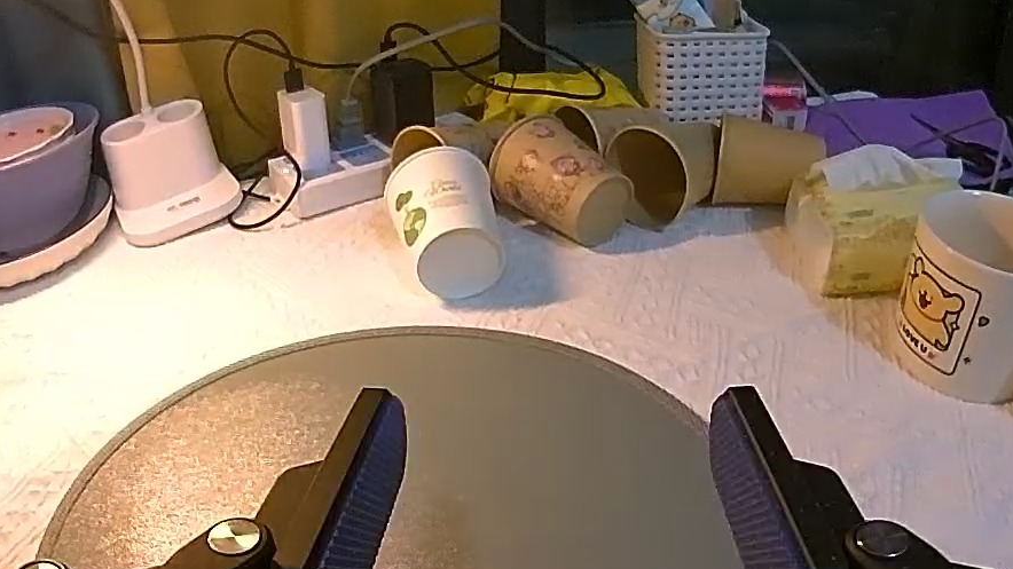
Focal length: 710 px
> For the desk lamp at [174, 188] and the paper cup at [436, 198], whose distance to the camera is larger?
the desk lamp
> Between the purple bowl at [8, 208] and the white bear mug at [989, 276], what's the distance? Roughly is fine. Say it as you would aloud.
twenty-four inches
> 6 inches wide hole, the paper cup at [436, 198] pass or not
yep
> What distance separates the desk lamp at [174, 188] from the paper cup at [436, 198]? Roughly is fine. Say it as you would aloud.
ten inches
